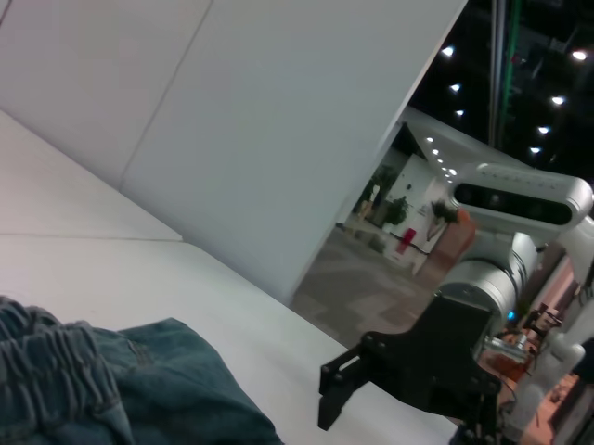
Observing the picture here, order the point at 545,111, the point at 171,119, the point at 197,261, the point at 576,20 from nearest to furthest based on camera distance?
the point at 197,261
the point at 171,119
the point at 576,20
the point at 545,111

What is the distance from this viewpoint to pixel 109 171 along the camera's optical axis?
3.407 ft

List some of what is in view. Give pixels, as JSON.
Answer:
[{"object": "shorts", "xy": [120, 389]}]

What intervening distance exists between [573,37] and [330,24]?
11.426 ft

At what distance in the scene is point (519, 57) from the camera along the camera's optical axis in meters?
4.237

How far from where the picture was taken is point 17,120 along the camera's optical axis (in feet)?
3.629

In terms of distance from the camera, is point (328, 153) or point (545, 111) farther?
point (545, 111)

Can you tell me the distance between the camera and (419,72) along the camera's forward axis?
85.2cm

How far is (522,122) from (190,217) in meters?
4.782

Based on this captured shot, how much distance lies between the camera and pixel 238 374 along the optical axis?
565 mm

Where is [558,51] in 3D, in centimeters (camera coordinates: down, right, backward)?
(-121.1, 184.8, -395.0)

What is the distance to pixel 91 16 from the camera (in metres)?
1.049

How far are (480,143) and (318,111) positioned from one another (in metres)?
4.376

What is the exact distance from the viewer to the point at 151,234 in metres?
0.868

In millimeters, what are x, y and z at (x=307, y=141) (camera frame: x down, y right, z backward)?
(-137, 27, -910)

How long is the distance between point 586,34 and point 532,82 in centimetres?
80.5

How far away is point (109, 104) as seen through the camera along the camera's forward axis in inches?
40.81

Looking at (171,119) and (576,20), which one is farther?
(576,20)
